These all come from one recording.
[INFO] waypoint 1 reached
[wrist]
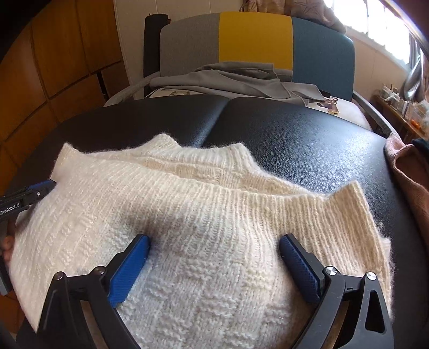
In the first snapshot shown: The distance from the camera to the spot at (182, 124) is 272 mm.
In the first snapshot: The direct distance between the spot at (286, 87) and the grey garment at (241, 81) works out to 198 mm.
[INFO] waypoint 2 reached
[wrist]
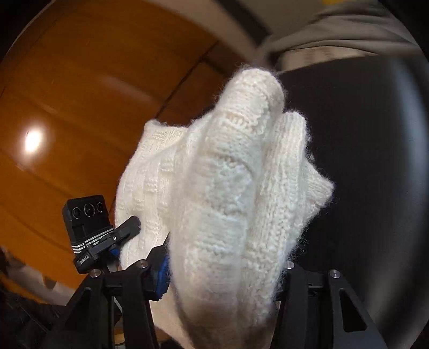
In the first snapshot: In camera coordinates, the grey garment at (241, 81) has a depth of 597 mm.
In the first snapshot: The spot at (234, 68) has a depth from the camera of 614 mm.
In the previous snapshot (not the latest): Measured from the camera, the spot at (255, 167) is 155 mm away.
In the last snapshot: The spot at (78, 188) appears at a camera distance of 730 mm.
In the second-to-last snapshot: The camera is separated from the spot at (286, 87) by 557 mm.
